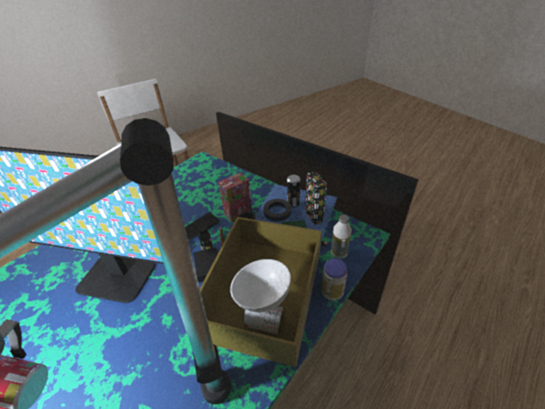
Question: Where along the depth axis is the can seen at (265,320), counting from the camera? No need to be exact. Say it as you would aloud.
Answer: Eight hundred eighty-six millimetres

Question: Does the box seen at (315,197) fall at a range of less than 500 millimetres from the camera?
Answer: No

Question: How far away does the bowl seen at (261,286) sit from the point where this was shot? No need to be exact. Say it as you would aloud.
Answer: Nine hundred fifty-eight millimetres

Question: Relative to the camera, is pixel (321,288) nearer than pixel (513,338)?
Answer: Yes

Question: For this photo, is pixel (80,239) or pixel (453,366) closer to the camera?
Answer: Pixel (80,239)

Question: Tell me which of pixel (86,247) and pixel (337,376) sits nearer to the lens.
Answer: Pixel (86,247)

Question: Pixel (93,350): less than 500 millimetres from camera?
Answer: No

